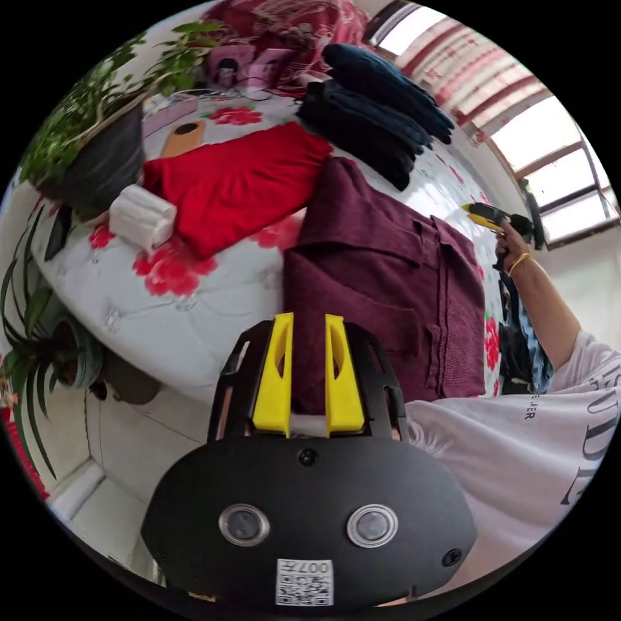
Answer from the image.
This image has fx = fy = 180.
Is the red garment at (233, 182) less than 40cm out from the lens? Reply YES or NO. YES.
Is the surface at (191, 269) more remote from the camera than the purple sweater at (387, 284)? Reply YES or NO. NO.
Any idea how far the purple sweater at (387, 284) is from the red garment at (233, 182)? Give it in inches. 14.2in or so.
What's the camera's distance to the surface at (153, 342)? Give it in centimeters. About 21.8cm from the camera.
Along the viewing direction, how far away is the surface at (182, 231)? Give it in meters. I'd estimate 0.219m.
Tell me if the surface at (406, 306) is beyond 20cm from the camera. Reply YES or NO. YES.
